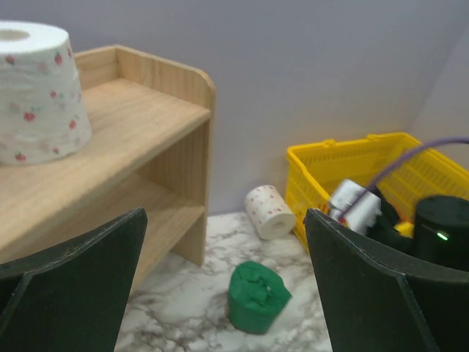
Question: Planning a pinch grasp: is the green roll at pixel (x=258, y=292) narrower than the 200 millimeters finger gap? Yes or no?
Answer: Yes

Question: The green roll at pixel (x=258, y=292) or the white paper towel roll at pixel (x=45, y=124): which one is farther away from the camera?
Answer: The green roll

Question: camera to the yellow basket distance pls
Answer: Approx. 815 millimeters

